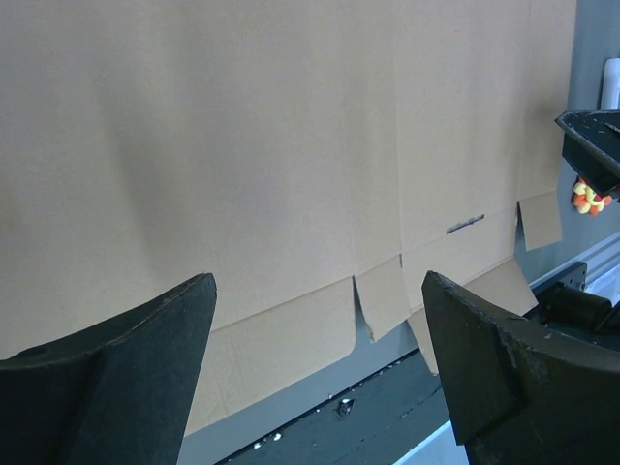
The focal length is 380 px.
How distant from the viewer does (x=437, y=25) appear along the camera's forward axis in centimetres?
29.0

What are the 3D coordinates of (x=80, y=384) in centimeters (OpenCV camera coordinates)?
(-4.2, 2.7, 6.7)

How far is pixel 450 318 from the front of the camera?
0.117 metres

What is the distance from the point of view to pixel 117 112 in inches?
7.24

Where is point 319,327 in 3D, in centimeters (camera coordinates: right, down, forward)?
(0.3, 7.3, 29.0)

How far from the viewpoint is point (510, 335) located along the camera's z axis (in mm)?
84

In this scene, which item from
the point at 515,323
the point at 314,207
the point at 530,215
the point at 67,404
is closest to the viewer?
the point at 67,404

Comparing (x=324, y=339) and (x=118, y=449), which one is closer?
(x=118, y=449)

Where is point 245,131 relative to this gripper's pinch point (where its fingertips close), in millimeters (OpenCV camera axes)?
(-42, -79, 73)

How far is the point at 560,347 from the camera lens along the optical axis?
0.076 metres

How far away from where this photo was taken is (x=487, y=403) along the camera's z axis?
0.302ft

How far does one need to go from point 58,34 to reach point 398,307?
298 millimetres

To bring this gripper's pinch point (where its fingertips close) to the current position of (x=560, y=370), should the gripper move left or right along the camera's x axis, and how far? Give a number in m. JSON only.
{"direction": "right", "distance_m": 0.041}

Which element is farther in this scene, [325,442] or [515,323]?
[325,442]

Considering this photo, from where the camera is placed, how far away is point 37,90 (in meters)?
0.165

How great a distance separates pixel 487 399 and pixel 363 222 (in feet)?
0.675

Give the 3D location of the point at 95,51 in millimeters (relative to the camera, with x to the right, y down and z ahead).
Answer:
(-102, -84, 173)

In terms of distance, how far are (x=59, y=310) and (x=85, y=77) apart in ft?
0.374

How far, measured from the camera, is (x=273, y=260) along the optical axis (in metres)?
0.253

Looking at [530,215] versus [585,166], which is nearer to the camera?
[585,166]

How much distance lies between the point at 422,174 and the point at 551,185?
23.6cm

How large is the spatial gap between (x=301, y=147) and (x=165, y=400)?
178mm

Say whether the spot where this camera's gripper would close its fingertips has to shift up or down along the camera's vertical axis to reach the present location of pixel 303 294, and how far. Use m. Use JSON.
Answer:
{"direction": "down", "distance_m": 0.025}

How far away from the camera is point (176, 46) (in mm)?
192

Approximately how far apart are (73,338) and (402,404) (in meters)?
0.353

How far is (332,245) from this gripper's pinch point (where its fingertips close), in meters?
0.131

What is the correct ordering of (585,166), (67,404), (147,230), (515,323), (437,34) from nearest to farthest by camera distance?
(67,404), (515,323), (147,230), (437,34), (585,166)
